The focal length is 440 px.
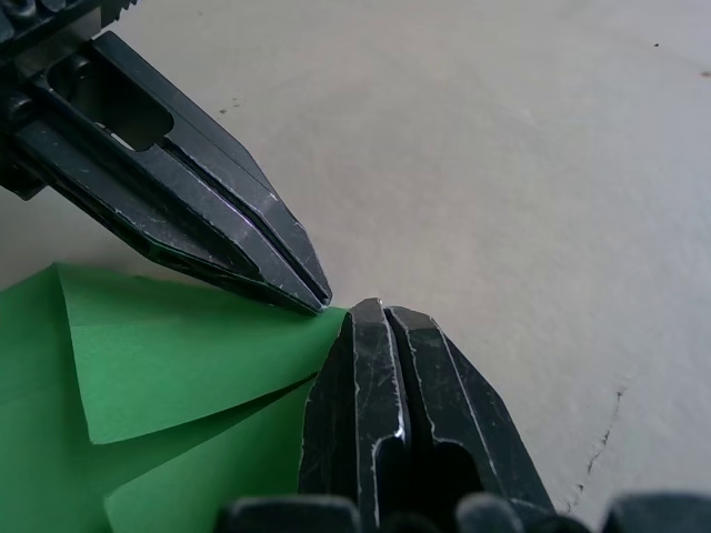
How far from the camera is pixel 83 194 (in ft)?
0.294

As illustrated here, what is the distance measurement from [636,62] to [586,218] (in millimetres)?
79

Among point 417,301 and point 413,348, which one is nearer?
point 413,348

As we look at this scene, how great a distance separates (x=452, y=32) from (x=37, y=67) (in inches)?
5.78

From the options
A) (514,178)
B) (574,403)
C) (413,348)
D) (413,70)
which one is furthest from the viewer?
(413,70)

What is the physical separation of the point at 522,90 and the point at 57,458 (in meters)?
0.174

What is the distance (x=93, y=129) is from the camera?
0.091 m

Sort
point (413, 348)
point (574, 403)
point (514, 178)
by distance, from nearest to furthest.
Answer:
point (413, 348) → point (574, 403) → point (514, 178)

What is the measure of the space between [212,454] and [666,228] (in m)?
0.132

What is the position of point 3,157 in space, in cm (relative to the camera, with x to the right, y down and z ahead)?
(-7.6, -2.3, 9.2)

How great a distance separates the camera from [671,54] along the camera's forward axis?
0.520 feet

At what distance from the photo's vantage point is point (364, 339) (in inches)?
3.00

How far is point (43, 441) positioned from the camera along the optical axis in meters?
0.092

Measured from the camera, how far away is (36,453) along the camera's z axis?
0.091 m

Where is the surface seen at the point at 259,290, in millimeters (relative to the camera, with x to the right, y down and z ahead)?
(-23, 7, 102)

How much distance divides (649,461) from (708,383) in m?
0.025

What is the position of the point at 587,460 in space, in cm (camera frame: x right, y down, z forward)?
(4.9, 4.1, 8.9)

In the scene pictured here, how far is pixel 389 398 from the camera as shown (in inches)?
2.51

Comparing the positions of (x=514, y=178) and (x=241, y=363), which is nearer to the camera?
(x=241, y=363)

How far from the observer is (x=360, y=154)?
0.468 feet

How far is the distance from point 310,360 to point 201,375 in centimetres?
2.5

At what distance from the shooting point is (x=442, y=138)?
0.146 m
